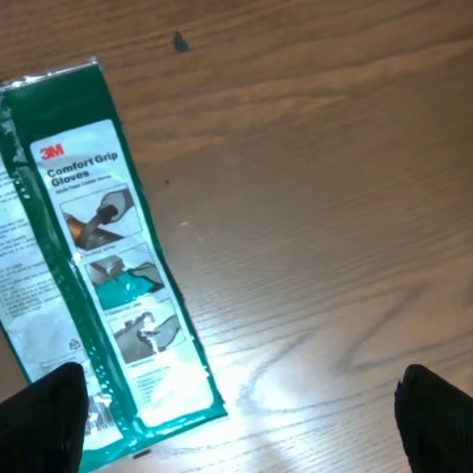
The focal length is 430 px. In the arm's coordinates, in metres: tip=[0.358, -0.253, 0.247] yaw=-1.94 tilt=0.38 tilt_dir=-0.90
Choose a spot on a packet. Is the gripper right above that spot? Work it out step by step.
Packet: at (24, 155)
Spot straight below the gripper: (174, 238)
Gap right in the image ≈ -0.106 m
Gap up in the image ≈ 0.062 m
Image right, in the arm's axes = (cos(yaw), sin(yaw)) = (cos(-1.94), sin(-1.94)) = (-0.361, -0.933)
Image up, in the arm's axes = (-sin(yaw), cos(yaw)) = (0.933, -0.361)
Move = gap right × image right + gap up × image up = -0.106 × (-0.361, -0.933) + 0.062 × (0.933, -0.361) = (0.096, 0.077) m
Target = tip + move = (0.358, -0.253) + (0.096, 0.077) = (0.454, -0.176) m
Distance to move = √(0.096² + 0.077²) = 0.123 m
Lined up (within 0.02 m)? 0.123 ≥ 0.02, so no
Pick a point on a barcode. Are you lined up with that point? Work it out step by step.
Barcode: at (100, 419)
Spot straight below the gripper: (174, 238)
Gap right in the image ≈ -0.060 m
Gap up in the image ≈ -0.144 m
Image right, in the arm's axes = (cos(yaw), sin(yaw)) = (cos(-1.94), sin(-1.94)) = (-0.361, -0.933)
Image up, in the arm's axes = (-sin(yaw), cos(yaw)) = (0.933, -0.361)
Move = gap right × image right + gap up × image up = -0.060 × (-0.361, -0.933) + (-0.144) × (0.933, -0.361) = (-0.113, 0.108) m
Target = tip + move = (0.358, -0.253) + (-0.113, 0.108) = (0.245, -0.145) m
Distance to move = √((-0.113)² + 0.108²) = 0.156 m
Lined up (within 0.02 m)? 0.156 ≥ 0.02, so no
